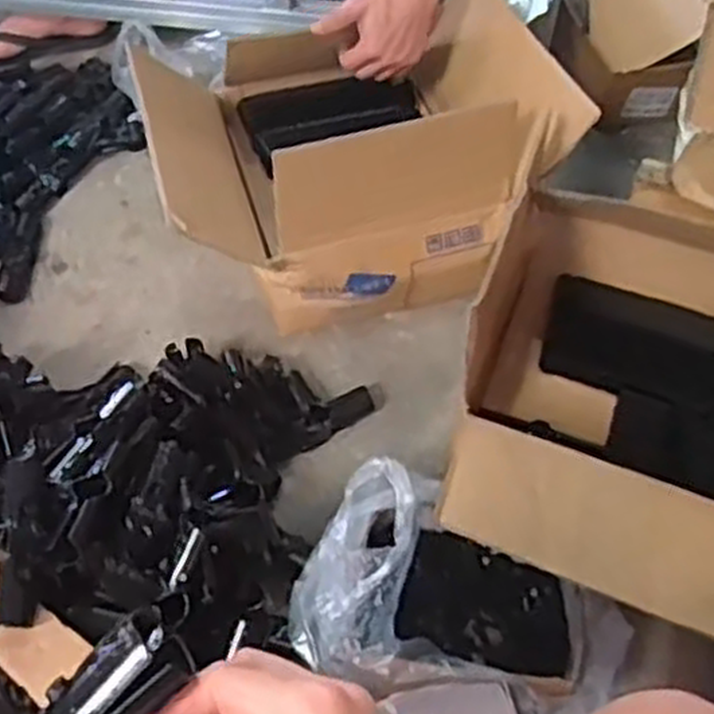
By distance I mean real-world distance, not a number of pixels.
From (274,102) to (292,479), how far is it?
522 millimetres

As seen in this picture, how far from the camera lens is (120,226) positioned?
46.47 inches

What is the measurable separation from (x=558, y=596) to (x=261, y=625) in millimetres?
273

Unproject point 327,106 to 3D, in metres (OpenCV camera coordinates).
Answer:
(-0.040, -0.332, 1.224)

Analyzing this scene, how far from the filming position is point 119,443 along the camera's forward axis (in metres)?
0.839

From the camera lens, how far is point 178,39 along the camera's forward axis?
127.8 centimetres

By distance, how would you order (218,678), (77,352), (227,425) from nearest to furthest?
(218,678) < (227,425) < (77,352)

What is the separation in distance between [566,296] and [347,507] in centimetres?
40.1

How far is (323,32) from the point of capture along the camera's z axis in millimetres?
1005

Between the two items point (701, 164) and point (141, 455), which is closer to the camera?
point (141, 455)

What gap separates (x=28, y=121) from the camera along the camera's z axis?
1215 mm

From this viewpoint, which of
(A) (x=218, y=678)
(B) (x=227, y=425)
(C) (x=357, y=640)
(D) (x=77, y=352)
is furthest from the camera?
(D) (x=77, y=352)

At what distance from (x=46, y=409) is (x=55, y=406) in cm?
1.0

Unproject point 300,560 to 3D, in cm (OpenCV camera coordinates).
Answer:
(-5.5, 19.1, 90.6)

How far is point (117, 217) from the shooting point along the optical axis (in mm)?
1190

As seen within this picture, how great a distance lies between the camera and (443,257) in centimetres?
104.3

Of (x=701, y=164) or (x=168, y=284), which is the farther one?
(x=168, y=284)

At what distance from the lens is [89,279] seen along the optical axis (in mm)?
1126

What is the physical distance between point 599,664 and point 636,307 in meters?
0.427

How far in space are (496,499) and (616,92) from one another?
710mm

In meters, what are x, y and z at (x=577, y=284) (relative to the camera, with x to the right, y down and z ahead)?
(0.253, -0.085, 1.098)

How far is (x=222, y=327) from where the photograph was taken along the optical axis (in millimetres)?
1078
